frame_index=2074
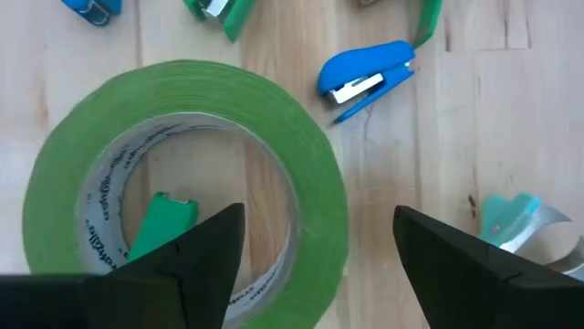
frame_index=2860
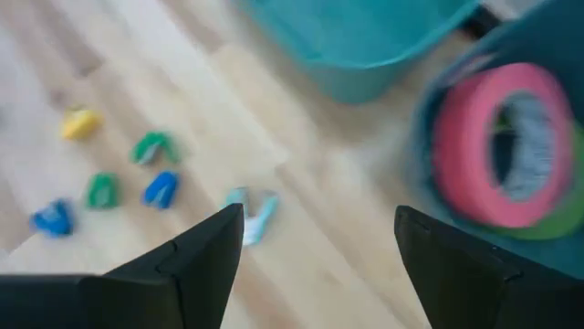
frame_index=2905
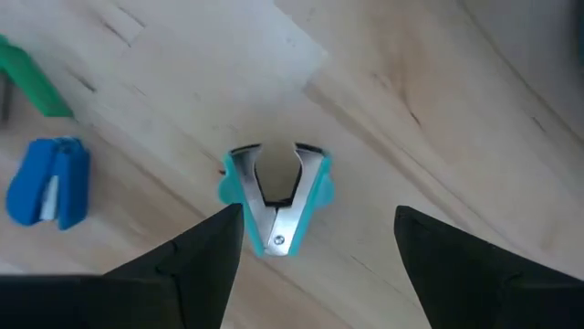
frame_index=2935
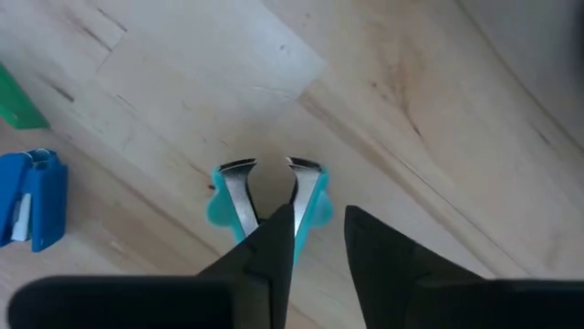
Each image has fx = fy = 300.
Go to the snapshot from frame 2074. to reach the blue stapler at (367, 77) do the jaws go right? yes
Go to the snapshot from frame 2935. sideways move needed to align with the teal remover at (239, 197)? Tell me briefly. It's 3.1 cm left.
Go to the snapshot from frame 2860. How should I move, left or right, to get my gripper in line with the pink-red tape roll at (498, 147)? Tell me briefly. Right!
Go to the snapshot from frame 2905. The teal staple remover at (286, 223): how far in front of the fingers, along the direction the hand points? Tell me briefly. I'd say 1.9 cm.
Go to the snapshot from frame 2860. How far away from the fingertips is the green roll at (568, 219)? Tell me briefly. Around 27.3 cm to the green roll at (568, 219).
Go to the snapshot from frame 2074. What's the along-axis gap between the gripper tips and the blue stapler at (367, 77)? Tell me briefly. About 2.6 cm along the axis.
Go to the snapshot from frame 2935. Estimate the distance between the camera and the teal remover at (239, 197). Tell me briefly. Its depth is about 11.5 cm.
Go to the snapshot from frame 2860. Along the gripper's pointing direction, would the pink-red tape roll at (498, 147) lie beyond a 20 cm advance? no
